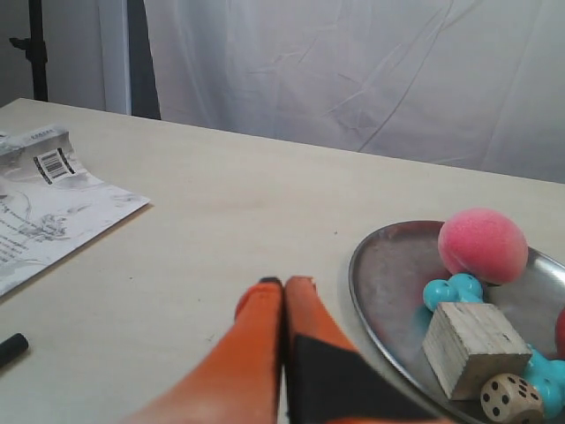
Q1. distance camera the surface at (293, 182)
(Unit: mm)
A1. 600 mm

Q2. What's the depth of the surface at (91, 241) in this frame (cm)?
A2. 42.5 cm

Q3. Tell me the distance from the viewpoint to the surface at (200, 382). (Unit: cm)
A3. 6.9 cm

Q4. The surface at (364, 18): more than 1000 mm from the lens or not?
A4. nope

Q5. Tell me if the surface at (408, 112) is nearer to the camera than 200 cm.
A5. yep

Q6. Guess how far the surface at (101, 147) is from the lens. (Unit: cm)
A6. 60.3 cm

